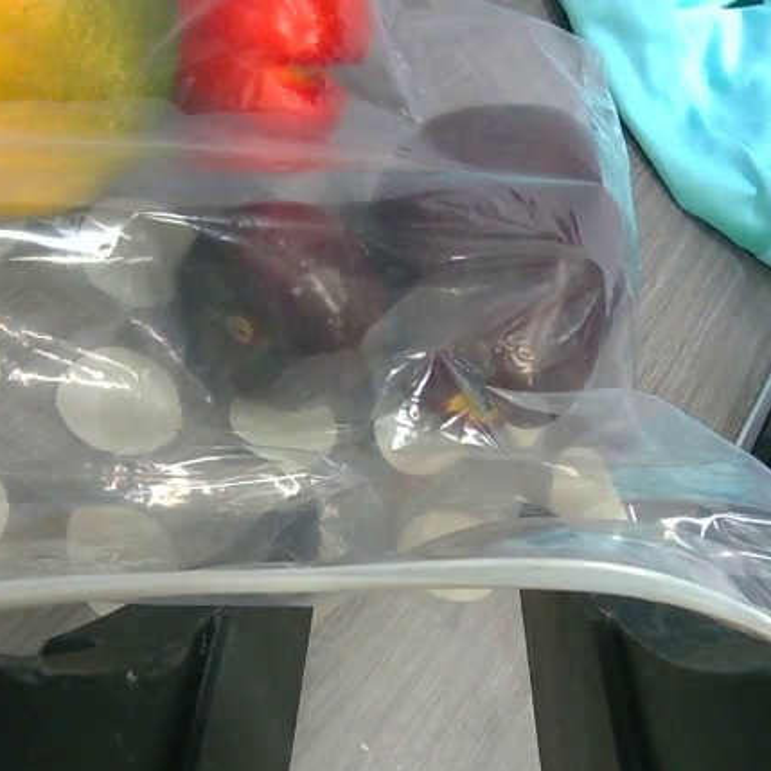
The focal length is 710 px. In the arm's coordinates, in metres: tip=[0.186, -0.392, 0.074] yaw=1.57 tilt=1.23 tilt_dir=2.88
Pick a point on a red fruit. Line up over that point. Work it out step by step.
Red fruit: pixel (268, 31)
Going straight down, the gripper lands at: (293, 539)
Error right in the picture ≈ -0.038 m
Error up in the picture ≈ 0.109 m
Picture right, in the arm's axes = (cos(yaw), sin(yaw)) = (cos(1.57), sin(1.57)) = (0.001, 1.000)
Picture up, in the arm's axes = (-sin(yaw), cos(yaw)) = (-1.000, 0.001)
Move = error right * picture right + error up * picture up = -0.038 * (0.001, 1.000) + 0.109 * (-1.000, 0.001) = (-0.109, -0.038) m
Target = tip + move = (0.186, -0.392) + (-0.109, -0.038) = (0.077, -0.430) m
Length of the move = sqrt((-0.109)^2 + (-0.038)^2) = 0.115 m
Lined up before moving (within 0.02 m)? 0.115 >= 0.02, so no
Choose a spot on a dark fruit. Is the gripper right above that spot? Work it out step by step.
Dark fruit: pixel (279, 286)
Going straight down, the gripper lands at: (293, 539)
Error right in the picture ≈ -0.022 m
Error up in the picture ≈ 0.057 m
Picture right, in the arm's axes = (cos(yaw), sin(yaw)) = (cos(1.57), sin(1.57)) = (0.001, 1.000)
Picture up, in the arm's axes = (-sin(yaw), cos(yaw)) = (-1.000, 0.001)
Move = error right * picture right + error up * picture up = -0.022 * (0.001, 1.000) + 0.057 * (-1.000, 0.001) = (-0.057, -0.022) m
Target = tip + move = (0.186, -0.392) + (-0.057, -0.022) = (0.129, -0.414) m
Length of the move = sqrt((-0.057)^2 + (-0.022)^2) = 0.061 m
Lined up (within 0.02 m)? 0.061 >= 0.02, so no
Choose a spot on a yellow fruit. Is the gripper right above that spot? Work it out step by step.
Yellow fruit: pixel (4, 108)
Going straight down, the gripper lands at: (293, 539)
Error right in the picture ≈ -0.085 m
Error up in the picture ≈ 0.090 m
Picture right, in the arm's axes = (cos(yaw), sin(yaw)) = (cos(1.57), sin(1.57)) = (0.001, 1.000)
Picture up, in the arm's axes = (-sin(yaw), cos(yaw)) = (-1.000, 0.001)
Move = error right * picture right + error up * picture up = -0.085 * (0.001, 1.000) + 0.090 * (-1.000, 0.001) = (-0.090, -0.085) m
Target = tip + move = (0.186, -0.392) + (-0.090, -0.085) = (0.096, -0.477) m
Length of the move = sqrt((-0.090)^2 + (-0.085)^2) = 0.124 m
Lined up (within 0.02 m)? 0.124 >= 0.02, so no
